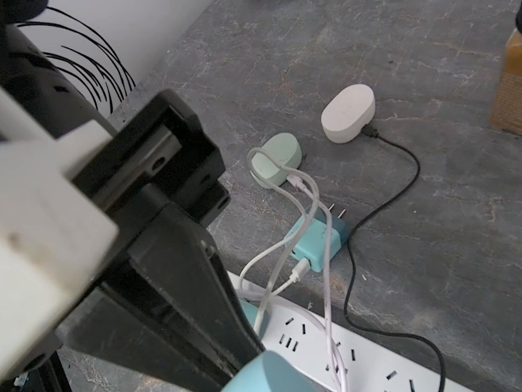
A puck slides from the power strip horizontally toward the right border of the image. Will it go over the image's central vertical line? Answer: no
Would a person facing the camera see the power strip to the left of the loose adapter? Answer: yes
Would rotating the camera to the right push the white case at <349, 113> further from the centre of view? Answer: no
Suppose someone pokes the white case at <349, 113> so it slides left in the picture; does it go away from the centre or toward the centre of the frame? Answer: toward the centre
